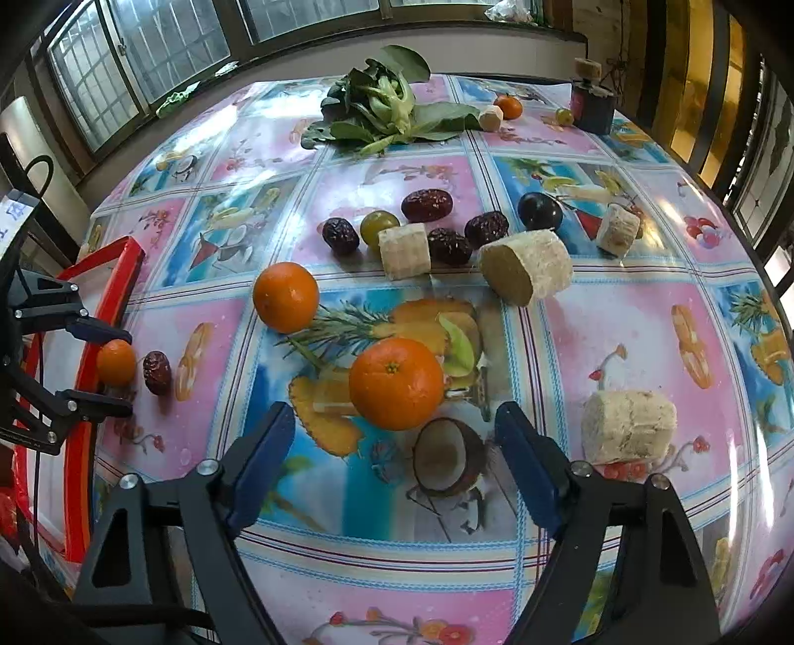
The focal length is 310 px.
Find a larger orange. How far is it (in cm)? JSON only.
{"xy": [395, 382], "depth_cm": 10.0}
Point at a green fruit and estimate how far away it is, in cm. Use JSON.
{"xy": [379, 225], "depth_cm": 15.4}
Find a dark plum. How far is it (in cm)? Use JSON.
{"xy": [540, 210], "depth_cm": 14.5}
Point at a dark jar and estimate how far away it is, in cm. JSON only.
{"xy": [591, 102], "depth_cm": 20.5}
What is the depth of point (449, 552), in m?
0.089
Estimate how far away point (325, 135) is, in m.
0.269
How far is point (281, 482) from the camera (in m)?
0.112
